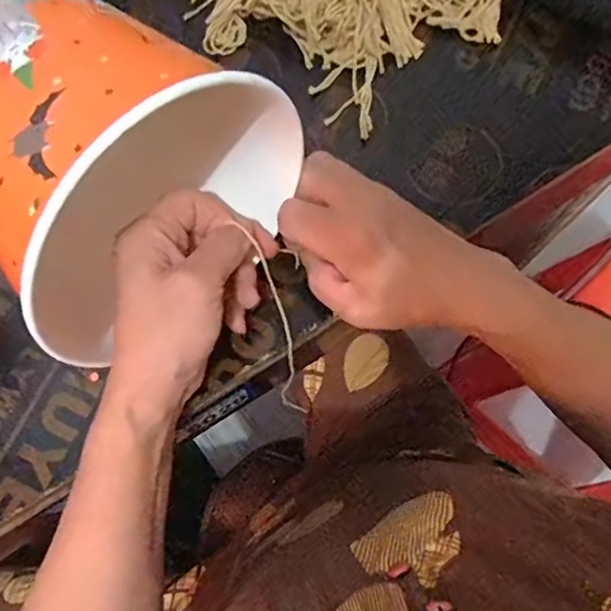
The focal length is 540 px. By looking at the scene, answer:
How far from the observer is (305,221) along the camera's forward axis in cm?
30.6

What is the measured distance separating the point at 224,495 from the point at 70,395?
0.384 metres

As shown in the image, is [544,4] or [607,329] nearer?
[607,329]

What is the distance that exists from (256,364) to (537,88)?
0.275 metres

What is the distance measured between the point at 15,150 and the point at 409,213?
206 millimetres

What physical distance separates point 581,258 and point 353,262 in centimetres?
63.8

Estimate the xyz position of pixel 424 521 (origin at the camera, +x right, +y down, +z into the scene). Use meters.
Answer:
(0.062, 0.114, 0.281)

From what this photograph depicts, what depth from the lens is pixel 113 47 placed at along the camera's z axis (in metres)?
0.227

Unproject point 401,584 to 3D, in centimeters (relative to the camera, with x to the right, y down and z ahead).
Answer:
(4.5, 13.2, 24.9)

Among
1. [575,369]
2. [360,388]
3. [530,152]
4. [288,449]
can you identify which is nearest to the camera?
[575,369]

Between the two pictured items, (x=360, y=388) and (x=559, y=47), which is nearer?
(x=559, y=47)

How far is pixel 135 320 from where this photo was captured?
261 millimetres

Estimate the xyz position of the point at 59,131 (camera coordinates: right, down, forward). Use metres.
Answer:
(-0.094, -0.066, 0.205)

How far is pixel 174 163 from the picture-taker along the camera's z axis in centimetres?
33.3

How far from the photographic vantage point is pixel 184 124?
32.8 centimetres

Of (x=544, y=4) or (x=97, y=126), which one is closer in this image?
(x=97, y=126)

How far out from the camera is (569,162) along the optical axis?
0.386m

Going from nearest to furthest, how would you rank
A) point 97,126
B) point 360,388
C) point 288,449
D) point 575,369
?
point 97,126 → point 575,369 → point 360,388 → point 288,449

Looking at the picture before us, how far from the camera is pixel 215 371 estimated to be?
33.2cm

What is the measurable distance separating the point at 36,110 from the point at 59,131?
1.8 cm

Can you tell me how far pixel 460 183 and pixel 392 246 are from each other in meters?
0.115

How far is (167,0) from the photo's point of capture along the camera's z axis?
0.418m

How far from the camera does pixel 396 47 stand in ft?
1.305
